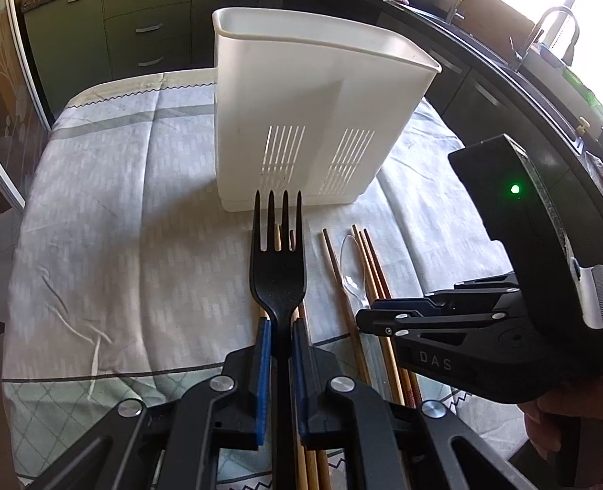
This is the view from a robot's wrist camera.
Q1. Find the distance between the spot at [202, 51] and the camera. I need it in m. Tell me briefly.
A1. Roughly 1.426 m.

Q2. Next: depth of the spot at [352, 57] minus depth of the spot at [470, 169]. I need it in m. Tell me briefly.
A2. Roughly 0.043 m farther from the camera.

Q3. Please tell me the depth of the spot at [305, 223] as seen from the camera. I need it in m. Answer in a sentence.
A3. It's roughly 0.265 m from the lens.

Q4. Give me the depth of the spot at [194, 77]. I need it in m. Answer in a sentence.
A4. Its depth is about 0.357 m.

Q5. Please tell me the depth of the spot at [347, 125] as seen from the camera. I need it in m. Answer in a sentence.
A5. It's roughly 0.190 m from the lens.

